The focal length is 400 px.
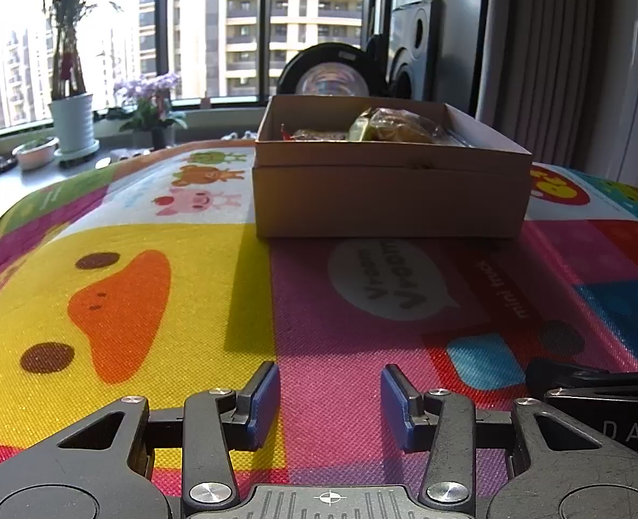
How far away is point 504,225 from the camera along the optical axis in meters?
0.280

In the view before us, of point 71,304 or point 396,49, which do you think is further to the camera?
point 396,49

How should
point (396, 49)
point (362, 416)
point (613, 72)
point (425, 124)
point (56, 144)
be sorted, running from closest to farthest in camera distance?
1. point (362, 416)
2. point (425, 124)
3. point (613, 72)
4. point (396, 49)
5. point (56, 144)

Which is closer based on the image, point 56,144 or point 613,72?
point 613,72

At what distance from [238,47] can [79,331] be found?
8.636ft

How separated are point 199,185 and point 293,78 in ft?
5.038

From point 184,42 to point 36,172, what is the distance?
1.293 meters

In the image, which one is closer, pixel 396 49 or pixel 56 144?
pixel 396 49

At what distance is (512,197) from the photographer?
26.9 cm

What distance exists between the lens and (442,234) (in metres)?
0.280

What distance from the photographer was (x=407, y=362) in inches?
7.13

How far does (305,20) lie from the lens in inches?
88.96

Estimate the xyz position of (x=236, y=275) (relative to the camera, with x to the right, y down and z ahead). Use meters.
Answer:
(-0.049, 0.009, 0.236)

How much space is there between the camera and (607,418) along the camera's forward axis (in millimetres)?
95

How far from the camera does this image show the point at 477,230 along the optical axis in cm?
28.1

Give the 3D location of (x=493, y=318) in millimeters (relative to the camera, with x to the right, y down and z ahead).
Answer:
(98, 32, 210)

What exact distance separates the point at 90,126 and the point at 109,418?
267.2 cm

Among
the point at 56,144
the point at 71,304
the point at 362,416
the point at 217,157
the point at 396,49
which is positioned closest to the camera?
the point at 362,416

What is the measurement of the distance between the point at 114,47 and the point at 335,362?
288.0 cm

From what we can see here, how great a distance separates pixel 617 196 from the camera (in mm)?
411

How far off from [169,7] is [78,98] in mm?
842

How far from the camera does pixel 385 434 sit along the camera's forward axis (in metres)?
0.147

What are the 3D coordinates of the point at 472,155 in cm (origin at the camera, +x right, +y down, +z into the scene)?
(10.3, -7.1, 25.2)
